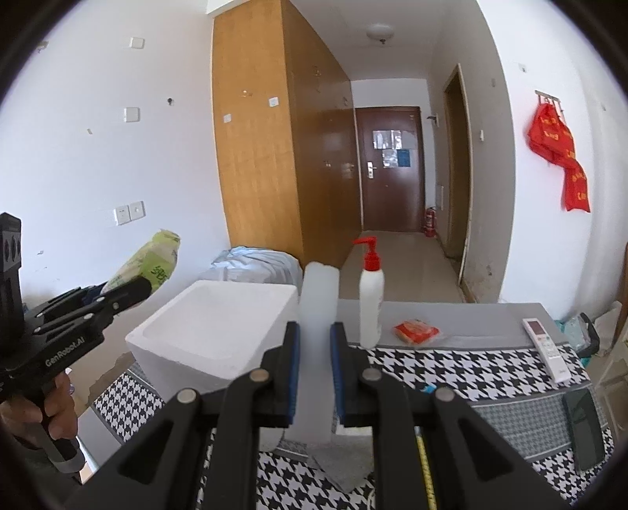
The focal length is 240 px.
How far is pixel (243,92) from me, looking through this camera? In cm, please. Depth: 121.8 cm.
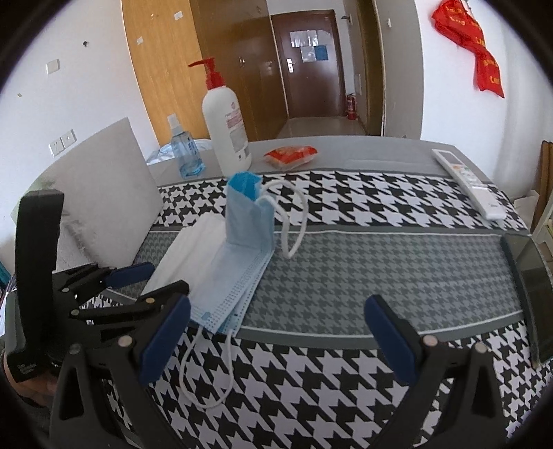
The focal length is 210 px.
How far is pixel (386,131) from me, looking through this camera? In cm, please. Depth: 158.2 cm.
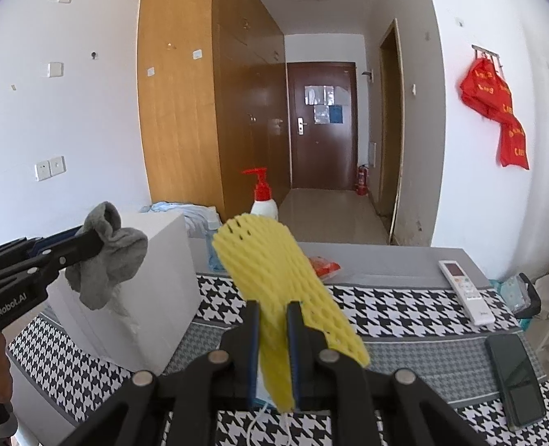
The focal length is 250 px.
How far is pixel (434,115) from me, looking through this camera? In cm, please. Depth: 111.2 cm.
